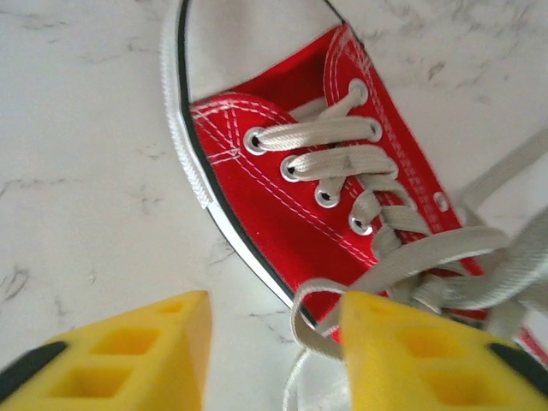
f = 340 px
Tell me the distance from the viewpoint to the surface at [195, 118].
11.8 centimeters from the camera.
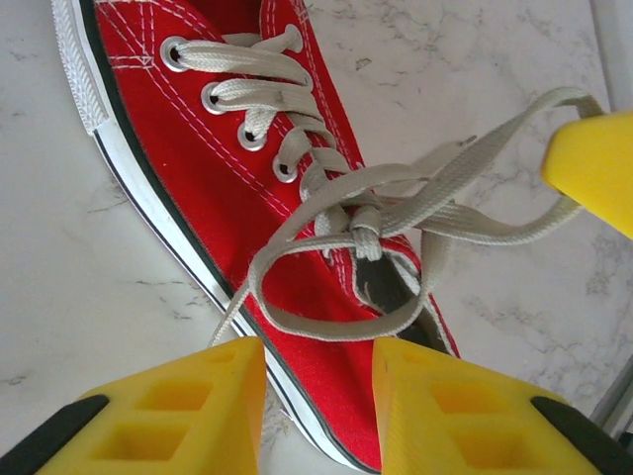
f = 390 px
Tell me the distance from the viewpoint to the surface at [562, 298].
33.4 centimeters from the camera.
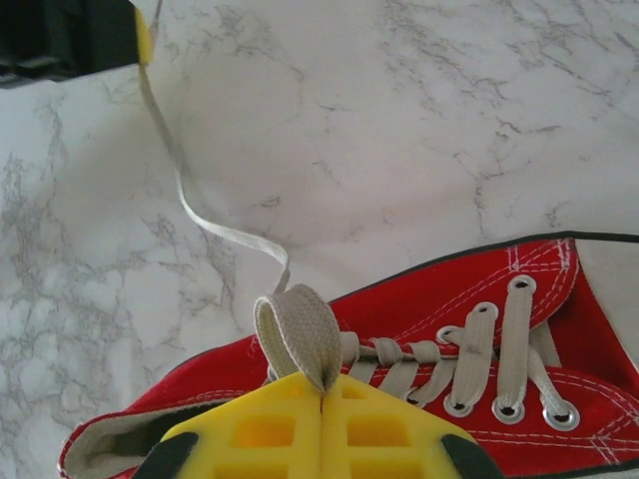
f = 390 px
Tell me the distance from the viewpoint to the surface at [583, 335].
13.0 centimeters from the camera.
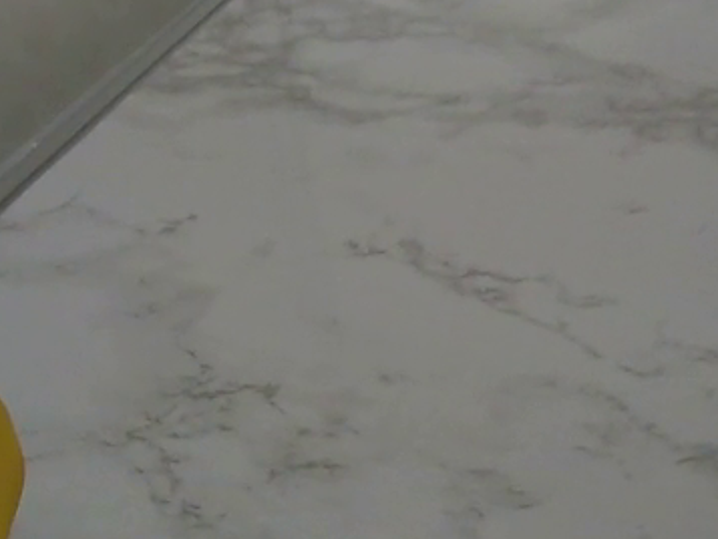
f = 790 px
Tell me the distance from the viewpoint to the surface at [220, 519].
22.1 centimeters from the camera.
